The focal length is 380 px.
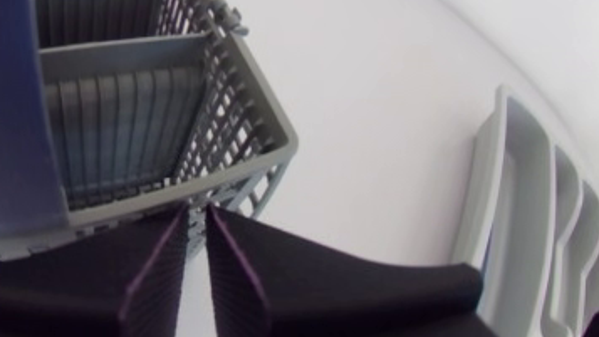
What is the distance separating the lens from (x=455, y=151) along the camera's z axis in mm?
353

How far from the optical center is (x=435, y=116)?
368 mm

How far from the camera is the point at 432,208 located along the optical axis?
0.299m

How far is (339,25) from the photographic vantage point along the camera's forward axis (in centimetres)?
38.0

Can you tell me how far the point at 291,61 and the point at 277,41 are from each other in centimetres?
2.5

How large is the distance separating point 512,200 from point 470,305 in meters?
0.362

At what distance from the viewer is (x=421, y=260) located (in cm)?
26.8

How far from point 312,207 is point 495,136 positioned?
0.181m

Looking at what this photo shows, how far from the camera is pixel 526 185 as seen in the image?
348 mm

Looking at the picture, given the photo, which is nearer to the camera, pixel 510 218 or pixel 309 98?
pixel 309 98

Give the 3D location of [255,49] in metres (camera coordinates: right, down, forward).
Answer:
(-0.034, -0.098, 0.304)

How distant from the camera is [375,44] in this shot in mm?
390

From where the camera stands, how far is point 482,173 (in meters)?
0.304

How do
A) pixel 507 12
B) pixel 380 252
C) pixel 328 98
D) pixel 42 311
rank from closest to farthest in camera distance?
pixel 42 311 → pixel 380 252 → pixel 328 98 → pixel 507 12

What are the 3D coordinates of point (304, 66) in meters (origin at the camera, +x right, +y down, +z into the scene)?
(0.006, -0.086, 0.319)

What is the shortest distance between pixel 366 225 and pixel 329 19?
22.6 cm

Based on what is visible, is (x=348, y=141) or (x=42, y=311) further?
(x=348, y=141)
